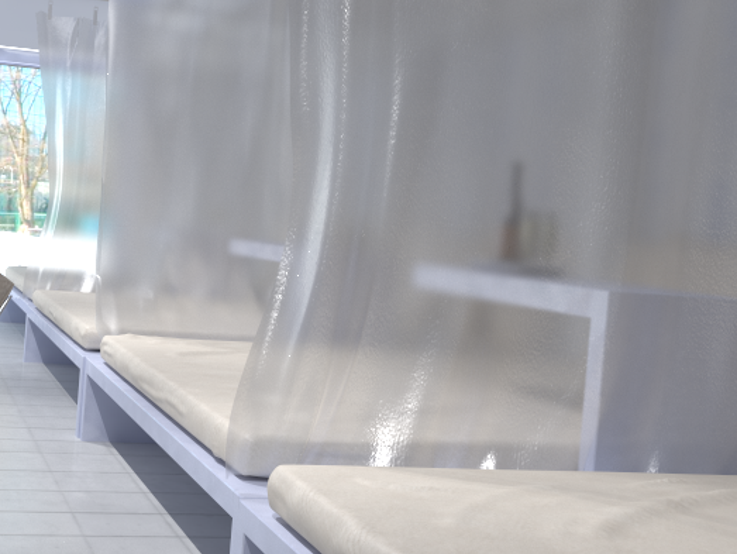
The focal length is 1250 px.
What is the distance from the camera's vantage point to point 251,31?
15.2 ft

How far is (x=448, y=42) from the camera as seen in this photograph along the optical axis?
2.52m

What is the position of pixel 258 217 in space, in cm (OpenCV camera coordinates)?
(-42, -22, 471)

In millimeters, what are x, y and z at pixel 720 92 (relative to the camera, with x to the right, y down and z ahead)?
(758, -400, 2785)

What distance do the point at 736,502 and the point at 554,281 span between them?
0.60 meters

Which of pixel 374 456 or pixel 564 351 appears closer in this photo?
pixel 374 456

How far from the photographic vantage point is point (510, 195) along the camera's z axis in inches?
102

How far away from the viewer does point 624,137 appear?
263cm

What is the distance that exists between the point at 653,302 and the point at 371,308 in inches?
25.2

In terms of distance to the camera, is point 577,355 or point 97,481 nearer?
point 577,355

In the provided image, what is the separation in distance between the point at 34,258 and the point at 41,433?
7.41 ft

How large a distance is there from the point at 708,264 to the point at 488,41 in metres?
0.72

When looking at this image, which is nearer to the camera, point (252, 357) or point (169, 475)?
point (252, 357)

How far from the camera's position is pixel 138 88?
4477 millimetres

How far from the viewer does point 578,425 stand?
8.67ft

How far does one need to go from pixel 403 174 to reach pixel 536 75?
1.14 feet

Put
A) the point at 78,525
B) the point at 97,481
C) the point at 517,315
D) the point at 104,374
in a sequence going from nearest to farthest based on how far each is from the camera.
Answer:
the point at 517,315 < the point at 78,525 < the point at 97,481 < the point at 104,374

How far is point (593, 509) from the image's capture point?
2.08 meters

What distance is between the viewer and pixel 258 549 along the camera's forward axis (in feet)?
7.82

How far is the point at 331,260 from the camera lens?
242cm

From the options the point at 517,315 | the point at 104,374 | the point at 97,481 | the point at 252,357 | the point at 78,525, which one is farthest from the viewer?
the point at 104,374

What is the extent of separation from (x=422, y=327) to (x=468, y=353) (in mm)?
110

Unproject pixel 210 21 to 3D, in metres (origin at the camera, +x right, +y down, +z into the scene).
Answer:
(-0.58, -0.95, 4.59)
